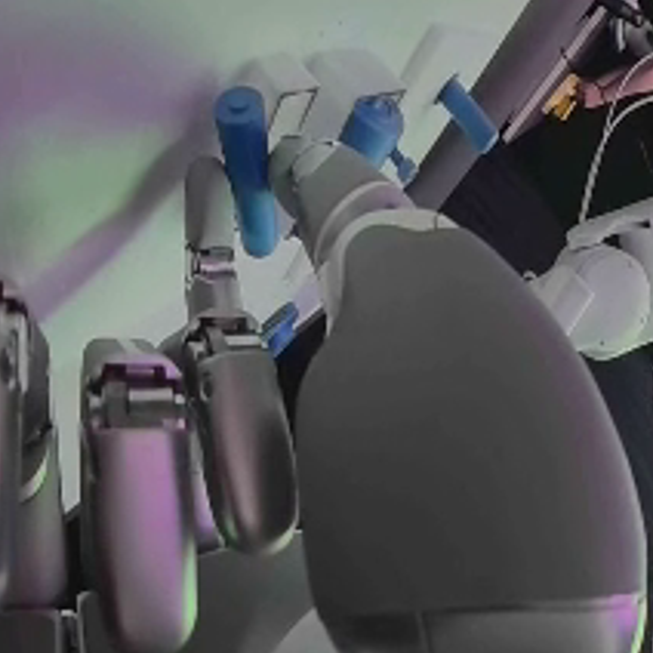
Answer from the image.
Between the spot at (x=395, y=130) and the spot at (x=602, y=278), the one that comes first in depth is the spot at (x=395, y=130).
The vector from the spot at (x=93, y=93) to the spot at (x=47, y=66) has a length of 0.014 metres.
The distance separating the spot at (x=284, y=44) and the spot at (x=602, y=278) is roughly 0.356 metres.
As far as I can tell, the spot at (x=93, y=93) is 0.077 metres from the camera.
The depth of the spot at (x=284, y=44) is 0.115 metres.
